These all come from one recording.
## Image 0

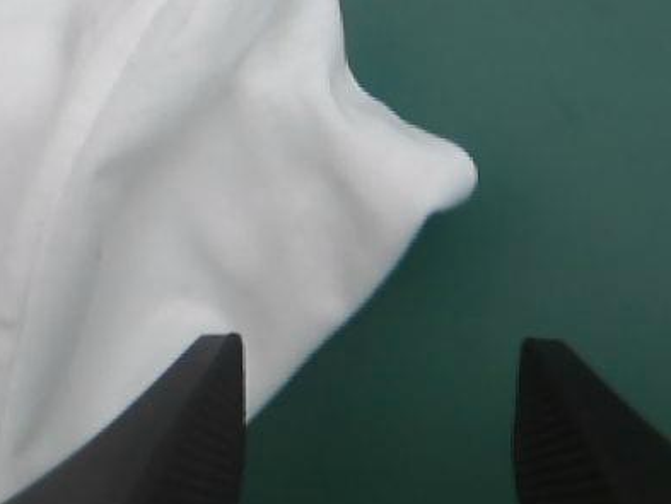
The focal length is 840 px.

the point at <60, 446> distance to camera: 20.1 centimeters
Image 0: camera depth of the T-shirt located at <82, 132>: 18.7 centimeters
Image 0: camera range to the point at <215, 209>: 19.5 centimeters
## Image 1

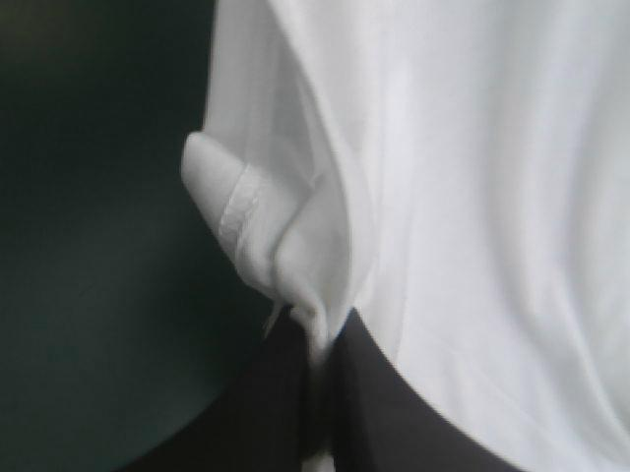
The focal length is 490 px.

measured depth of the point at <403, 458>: 6.2 centimeters
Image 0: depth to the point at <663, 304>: 20.4 centimeters
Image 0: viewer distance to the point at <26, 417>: 19.5 centimeters
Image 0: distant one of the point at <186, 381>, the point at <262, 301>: The point at <262, 301>
